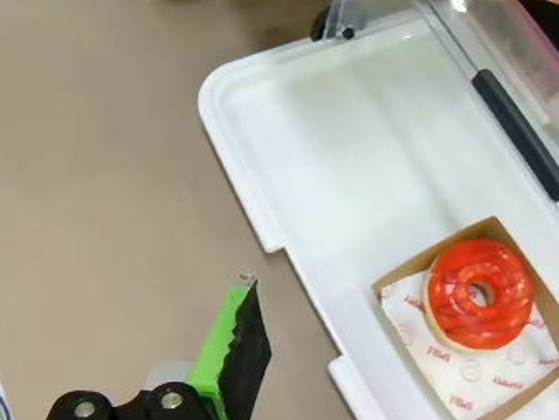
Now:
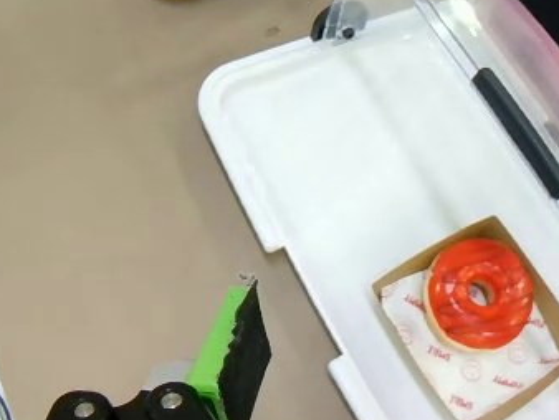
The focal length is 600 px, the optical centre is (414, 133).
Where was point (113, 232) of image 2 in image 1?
[113, 232]
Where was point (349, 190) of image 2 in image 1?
[349, 191]
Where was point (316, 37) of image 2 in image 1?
[316, 37]
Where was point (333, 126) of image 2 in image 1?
[333, 127]
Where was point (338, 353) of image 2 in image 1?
[337, 353]
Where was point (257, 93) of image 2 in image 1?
[257, 93]
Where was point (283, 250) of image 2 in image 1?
[283, 251]
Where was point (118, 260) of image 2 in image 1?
[118, 260]
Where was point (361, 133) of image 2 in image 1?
[361, 133]
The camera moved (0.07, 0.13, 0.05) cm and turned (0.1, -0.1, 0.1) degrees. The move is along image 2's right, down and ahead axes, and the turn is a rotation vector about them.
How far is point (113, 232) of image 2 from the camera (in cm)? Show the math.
In image 1: (113, 232)
Lens distortion: too large to triangulate
Depth ≈ 45.4 cm
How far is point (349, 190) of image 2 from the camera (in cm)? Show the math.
In image 1: (349, 191)
Lens distortion: small
Without the rotation = (349, 191) rotated by (-0.1, 0.1, -0.1) degrees = (350, 192)
Shift in y = 192 - 190 = 2 px, too small to triangulate
Depth ≈ 51.9 cm
